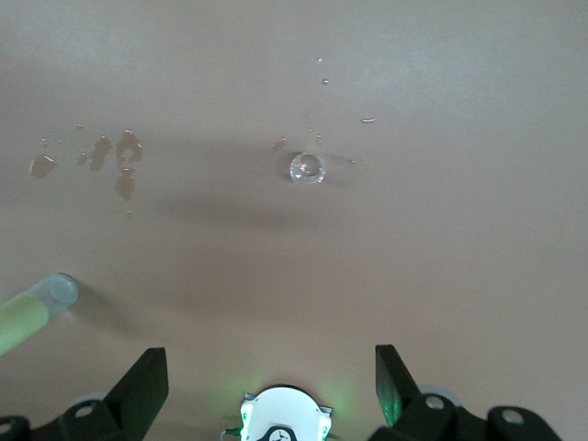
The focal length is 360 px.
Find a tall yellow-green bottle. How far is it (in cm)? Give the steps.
Location: (32, 311)
Edge pixels: (20, 294), (43, 327)
Size in the image = sqrt((43 - 20)^2 + (327 - 294)^2) = 40 px
Actual size ≈ 7.3 cm
Distance = focal length * actual size / size in the image = 360 * 7.3 / 40 = 65.7 cm
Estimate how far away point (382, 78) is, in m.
0.529
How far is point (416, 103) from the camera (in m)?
0.535
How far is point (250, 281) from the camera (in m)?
0.661
